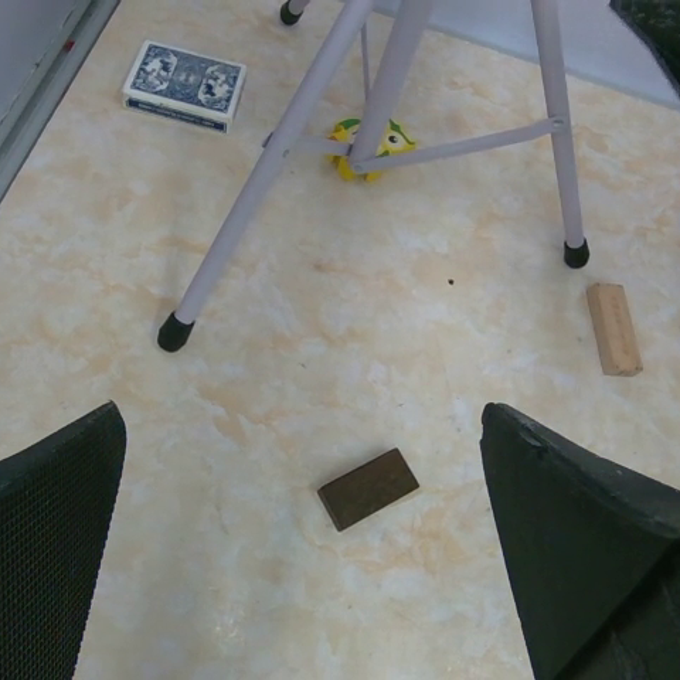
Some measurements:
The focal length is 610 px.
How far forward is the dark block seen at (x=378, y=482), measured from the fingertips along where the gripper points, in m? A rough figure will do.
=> 0.10 m.
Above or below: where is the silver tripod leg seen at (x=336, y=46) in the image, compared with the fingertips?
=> Above.
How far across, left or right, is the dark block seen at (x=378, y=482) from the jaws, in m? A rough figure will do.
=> 0.05 m to the right.
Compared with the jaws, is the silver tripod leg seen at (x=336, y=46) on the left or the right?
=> Right.
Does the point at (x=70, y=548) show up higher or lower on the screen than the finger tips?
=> Lower.
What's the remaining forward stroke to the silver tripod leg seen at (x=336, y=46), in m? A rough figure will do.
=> 0.23 m.
